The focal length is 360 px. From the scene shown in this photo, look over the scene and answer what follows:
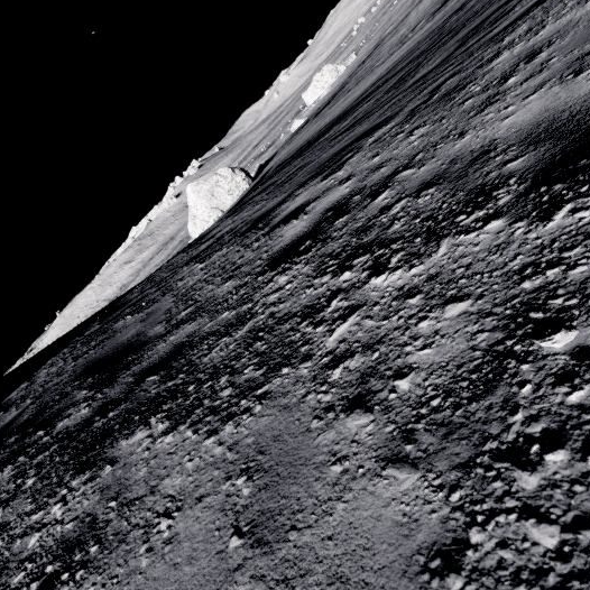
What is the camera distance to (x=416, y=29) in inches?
801

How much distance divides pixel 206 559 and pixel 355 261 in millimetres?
1477

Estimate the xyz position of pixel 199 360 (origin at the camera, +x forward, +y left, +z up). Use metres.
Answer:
(2.46, 0.63, -0.43)

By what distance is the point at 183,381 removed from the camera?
2.32 m

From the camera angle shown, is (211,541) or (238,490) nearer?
(211,541)

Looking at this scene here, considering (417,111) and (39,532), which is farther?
(417,111)

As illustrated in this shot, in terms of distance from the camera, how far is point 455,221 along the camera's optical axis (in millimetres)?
1647

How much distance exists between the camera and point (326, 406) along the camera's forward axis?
52.2 inches

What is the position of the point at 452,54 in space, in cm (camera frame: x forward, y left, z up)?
(586, -275, 420)

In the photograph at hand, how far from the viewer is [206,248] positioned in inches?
262

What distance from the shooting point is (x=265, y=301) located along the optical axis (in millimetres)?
2558

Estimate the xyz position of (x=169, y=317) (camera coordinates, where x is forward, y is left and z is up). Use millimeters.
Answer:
(4009, 1346, -235)

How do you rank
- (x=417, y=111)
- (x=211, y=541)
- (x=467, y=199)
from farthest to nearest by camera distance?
(x=417, y=111), (x=467, y=199), (x=211, y=541)

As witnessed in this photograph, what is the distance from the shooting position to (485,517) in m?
0.75

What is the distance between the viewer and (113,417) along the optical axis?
2.52 meters

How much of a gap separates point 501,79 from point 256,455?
319cm

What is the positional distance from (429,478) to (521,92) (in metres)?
2.53

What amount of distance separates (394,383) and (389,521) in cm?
42

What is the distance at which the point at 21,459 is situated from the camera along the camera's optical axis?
2956 mm

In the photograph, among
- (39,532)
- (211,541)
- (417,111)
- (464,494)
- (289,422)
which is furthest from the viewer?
(417,111)

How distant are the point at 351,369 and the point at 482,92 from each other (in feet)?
8.80

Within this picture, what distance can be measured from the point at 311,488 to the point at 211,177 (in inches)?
982

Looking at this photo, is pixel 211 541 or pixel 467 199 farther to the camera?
pixel 467 199
